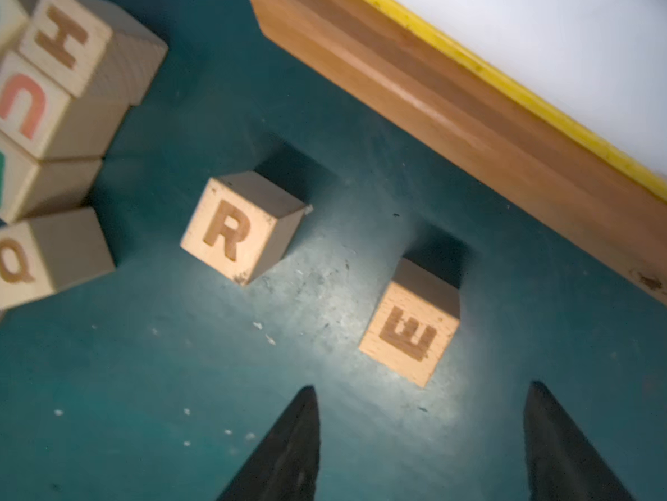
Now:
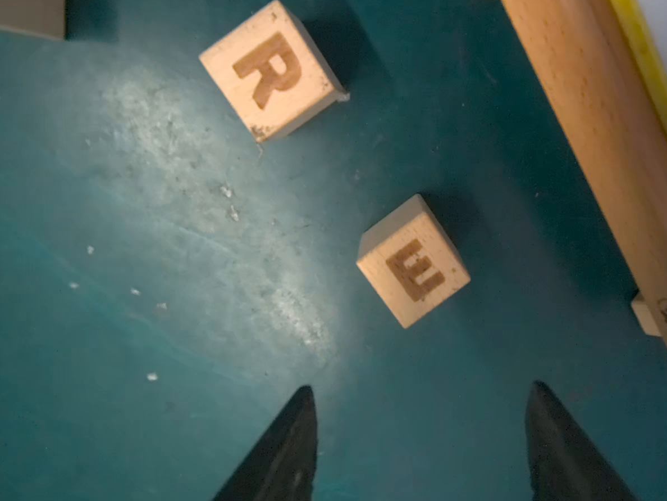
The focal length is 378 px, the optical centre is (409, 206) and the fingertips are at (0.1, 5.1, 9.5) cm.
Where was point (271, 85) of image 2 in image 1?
[233, 240]
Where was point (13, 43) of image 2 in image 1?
[89, 285]
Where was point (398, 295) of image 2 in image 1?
[404, 361]
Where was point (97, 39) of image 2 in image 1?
[134, 257]
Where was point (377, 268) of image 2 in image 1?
[374, 345]
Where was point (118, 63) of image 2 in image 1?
[155, 265]
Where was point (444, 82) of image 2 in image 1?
[379, 154]
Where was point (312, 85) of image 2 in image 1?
[260, 225]
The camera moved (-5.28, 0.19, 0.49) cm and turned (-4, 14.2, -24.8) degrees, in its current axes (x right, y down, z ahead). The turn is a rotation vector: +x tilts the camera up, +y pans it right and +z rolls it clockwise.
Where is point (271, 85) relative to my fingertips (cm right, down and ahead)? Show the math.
In image 1: (233, 240)
Lens distortion: small
Corrected for the turn = (233, 240) rotated by (4, -14.2, 24.8) degrees = (112, 105)
Parallax in x = 112 - 271 = -159 px
Pixels from centre = 112 - 409 = -297 px
Depth = (focal length × move right - pixels from centre × move ahead) / parallax = (378 × (-5.28) - (-297) × 0.49) / (-159) = (-1995.84 - (-145.53)) / (-159) = -1850.31 / (-159) = 11.6 cm
Right of the camera ≈ -4.2 cm
Down from the camera ≈ -3.5 cm
From the fingertips = (right, down, depth) - fingertips = (-4.2, -3.5, 11.6) - (0.1, 5.1, 9.5) = (-4.3, -8.6, 2.1) cm
Is that point where the fingertips would close? no
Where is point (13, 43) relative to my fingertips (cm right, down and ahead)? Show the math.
In image 1: (89, 285)
Lens distortion: small
Corrected for the turn = (89, 285) rotated by (4, -14.2, 24.8) degrees = (-118, 69)
Parallax in x = -118 - 13 = -131 px
Pixels from centre = -118 - 409 = -527 px
Depth = (focal length × move right - pixels from centre × move ahead) / parallax = (378 × (-5.28) - (-527) × 0.49) / (-131) = (-1995.84 - (-258.23)) / (-131) = -1737.61 / (-131) = 13.3 cm
Right of the camera ≈ -14.0 cm
Down from the camera ≈ -5.4 cm
From the fingertips = (right, down, depth) - fingertips = (-14.0, -5.4, 13.3) - (0.1, 5.1, 9.5) = (-14.1, -10.5, 3.8) cm
Is that point where the fingertips would close? no
